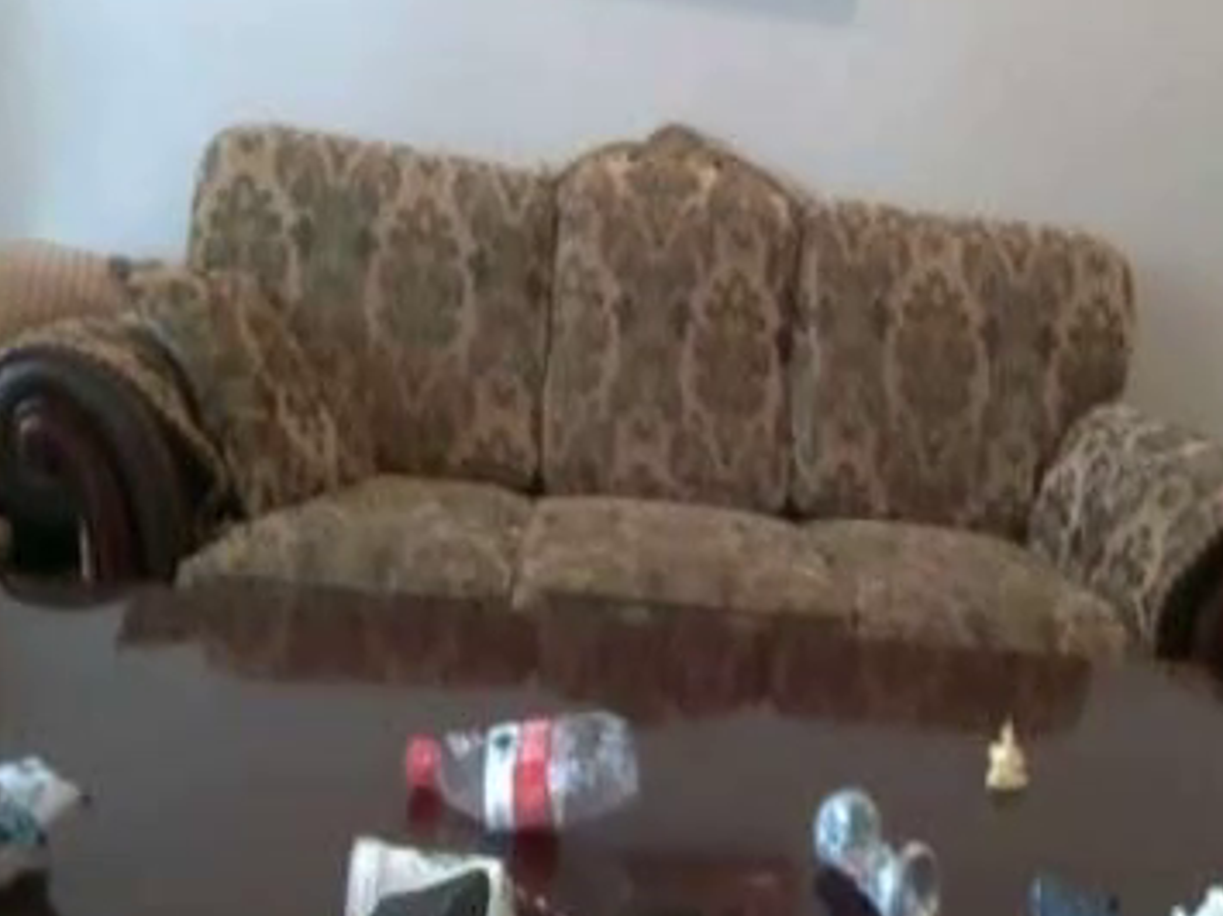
**how far away is the bottle located at x=518, y=769 from the camera in this shot**
About 93.0 cm.

**Okay, and how long is the bottle located at x=518, y=769?**
I'd guess 20.5 cm.

